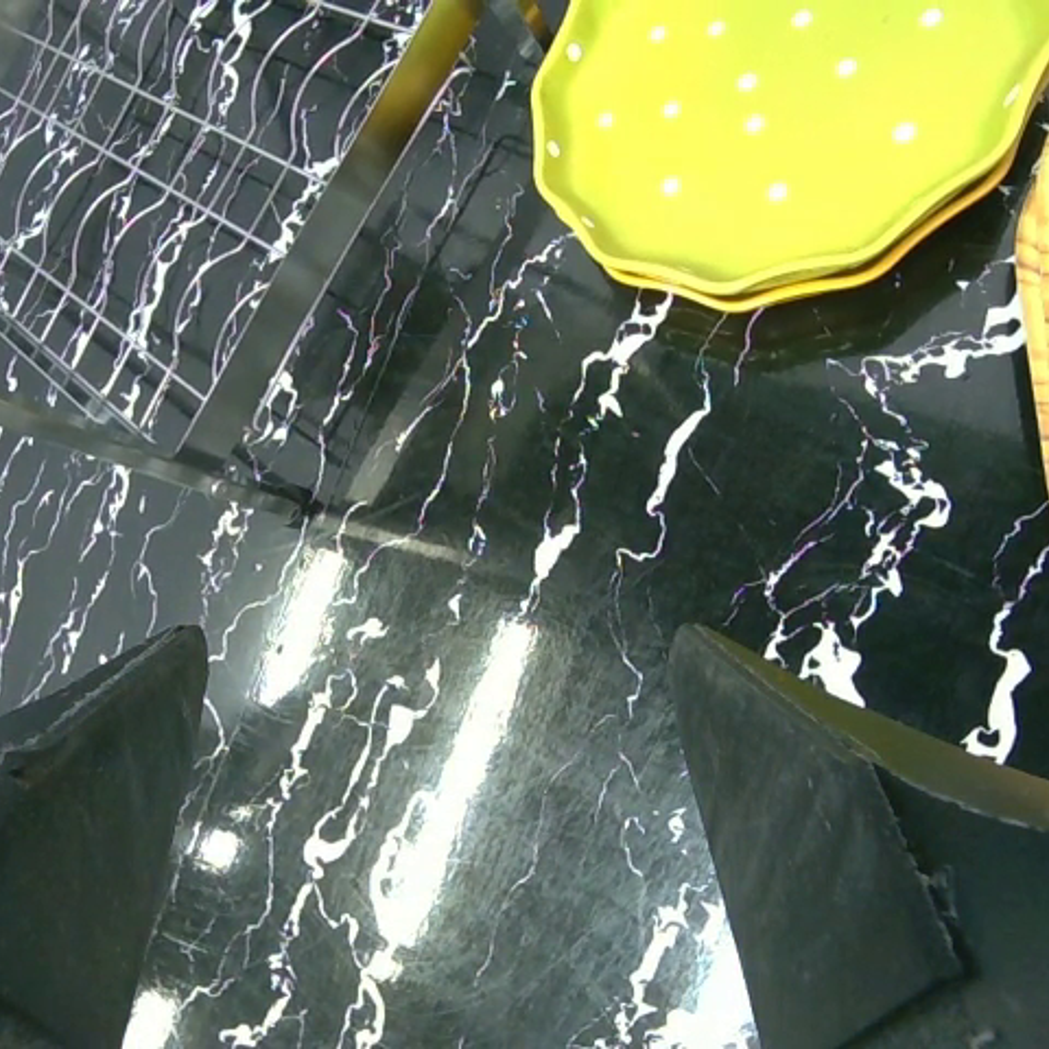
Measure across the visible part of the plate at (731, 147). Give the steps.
Physical size ≈ 17.7 cm
Edges: (536, 148), (1008, 148)
Size in the image = 1008 - 536 = 472 px
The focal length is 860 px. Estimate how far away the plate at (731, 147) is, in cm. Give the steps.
Distance from the camera = focal length · physical size / size in the image = 860 · 17.7 / 472 = 32.2 cm
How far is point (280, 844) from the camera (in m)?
0.426
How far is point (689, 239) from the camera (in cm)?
34.4
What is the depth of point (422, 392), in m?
0.430
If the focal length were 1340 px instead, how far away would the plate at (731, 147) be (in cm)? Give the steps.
Distance from the camera = focal length · physical size / size in the image = 1340 · 17.7 / 472 = 50.2 cm
